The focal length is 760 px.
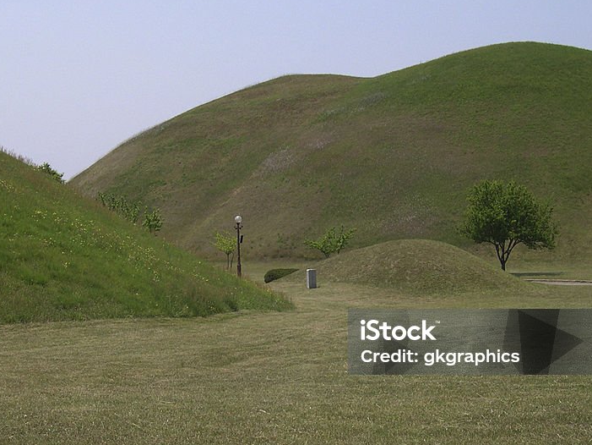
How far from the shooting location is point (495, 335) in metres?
14.8

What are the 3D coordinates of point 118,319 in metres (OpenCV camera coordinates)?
(-5.20, 2.84, 22.02)

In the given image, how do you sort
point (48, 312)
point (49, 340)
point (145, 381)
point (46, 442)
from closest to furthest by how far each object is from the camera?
1. point (46, 442)
2. point (145, 381)
3. point (49, 340)
4. point (48, 312)

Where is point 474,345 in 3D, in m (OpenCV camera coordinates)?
(3.20, 2.21, 13.78)

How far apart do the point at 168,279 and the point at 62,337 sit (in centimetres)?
824

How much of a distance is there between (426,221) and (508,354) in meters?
67.3

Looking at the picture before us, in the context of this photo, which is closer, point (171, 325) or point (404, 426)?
point (404, 426)

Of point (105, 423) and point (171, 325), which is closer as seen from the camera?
point (105, 423)

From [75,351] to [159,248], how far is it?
1631cm

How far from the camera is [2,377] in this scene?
12.0 metres

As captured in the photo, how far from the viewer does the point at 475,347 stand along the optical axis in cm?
1360

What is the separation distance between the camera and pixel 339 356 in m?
13.7

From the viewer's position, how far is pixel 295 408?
30.0ft

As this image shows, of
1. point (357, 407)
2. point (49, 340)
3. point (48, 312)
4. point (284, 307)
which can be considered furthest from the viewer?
point (284, 307)

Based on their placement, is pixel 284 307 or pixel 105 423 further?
pixel 284 307

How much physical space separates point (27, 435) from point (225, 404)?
2.50 meters

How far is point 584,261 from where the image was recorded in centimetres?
6983

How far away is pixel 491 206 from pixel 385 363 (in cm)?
4973

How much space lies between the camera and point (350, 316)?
2250 centimetres

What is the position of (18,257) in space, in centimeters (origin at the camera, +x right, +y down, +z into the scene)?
(-907, 115, 2442)

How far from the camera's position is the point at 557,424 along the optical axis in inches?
322

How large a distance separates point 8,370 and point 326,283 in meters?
31.5

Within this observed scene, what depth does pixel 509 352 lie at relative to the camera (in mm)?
12893
